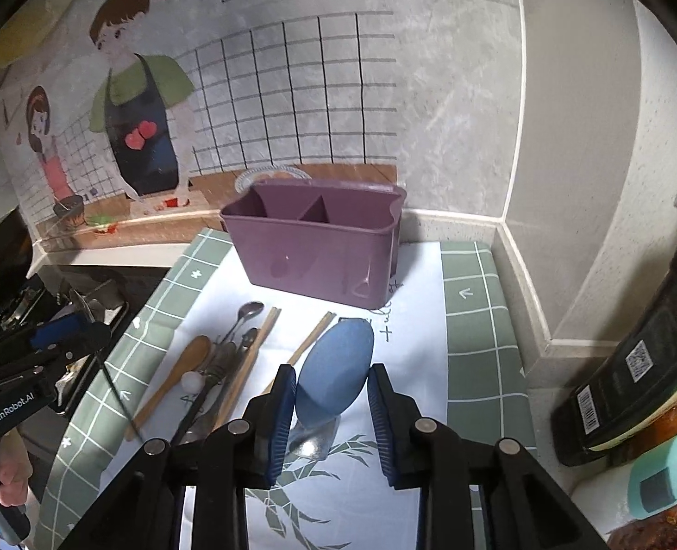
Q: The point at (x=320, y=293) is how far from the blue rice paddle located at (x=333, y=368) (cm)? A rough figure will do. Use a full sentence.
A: The segment joining the blue rice paddle located at (x=333, y=368) and the point at (x=320, y=293) has a length of 20 cm.
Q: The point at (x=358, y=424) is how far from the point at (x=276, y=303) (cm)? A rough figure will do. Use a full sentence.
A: The segment joining the point at (x=276, y=303) and the point at (x=358, y=424) has a length of 17 cm.
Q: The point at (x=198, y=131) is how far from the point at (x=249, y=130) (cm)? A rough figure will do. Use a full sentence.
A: The segment joining the point at (x=249, y=130) and the point at (x=198, y=131) has a length of 8 cm.
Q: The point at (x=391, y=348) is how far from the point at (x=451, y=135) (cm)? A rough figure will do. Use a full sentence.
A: The segment joining the point at (x=451, y=135) and the point at (x=391, y=348) has a length of 25 cm.
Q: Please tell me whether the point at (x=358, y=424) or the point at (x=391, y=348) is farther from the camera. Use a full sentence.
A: Of the point at (x=358, y=424) and the point at (x=391, y=348), the more remote from the camera is the point at (x=391, y=348).
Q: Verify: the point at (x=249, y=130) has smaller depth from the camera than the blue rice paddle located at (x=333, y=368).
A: nope
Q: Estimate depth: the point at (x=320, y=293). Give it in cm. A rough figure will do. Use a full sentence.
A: The distance from the camera to the point at (x=320, y=293) comes out to 31 cm.
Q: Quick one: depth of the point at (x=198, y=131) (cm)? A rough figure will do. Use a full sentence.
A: The distance between the lens and the point at (x=198, y=131) is 33 cm.
